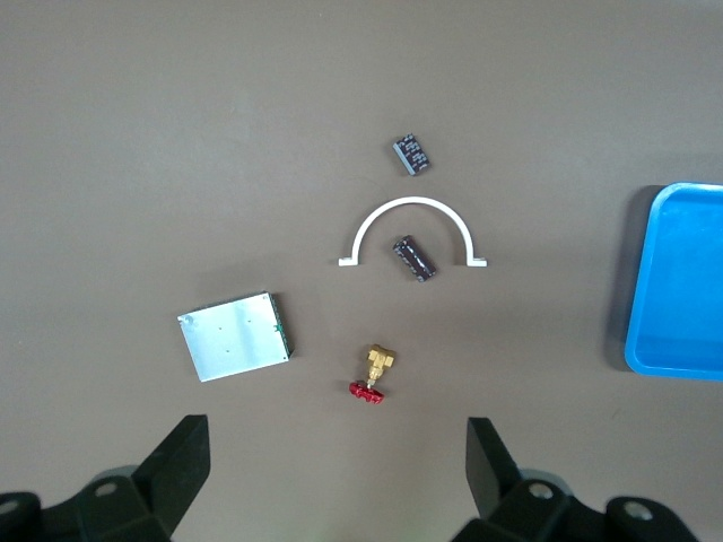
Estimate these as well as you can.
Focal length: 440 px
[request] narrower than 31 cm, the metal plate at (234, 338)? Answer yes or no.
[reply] Yes.
